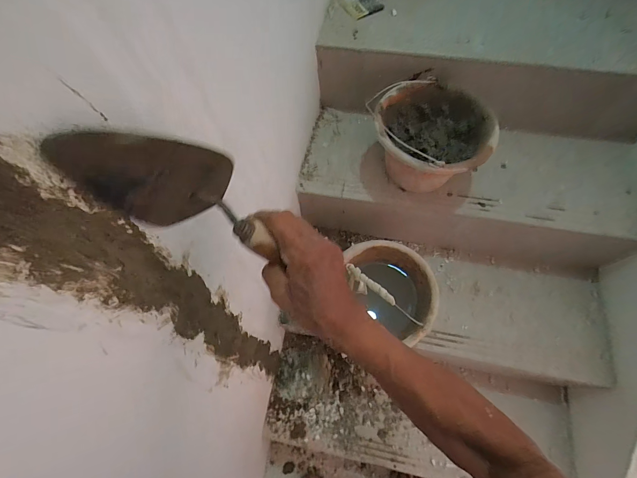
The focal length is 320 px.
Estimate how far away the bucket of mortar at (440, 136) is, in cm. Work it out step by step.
Edges: (376, 133), (499, 133)
Real size ~ 27.8 cm
Size in pixels = 499 - 376 = 123 px
Distance from the camera = focal length * real size / size in pixels = 320 * 27.8 / 123 = 72.3 cm
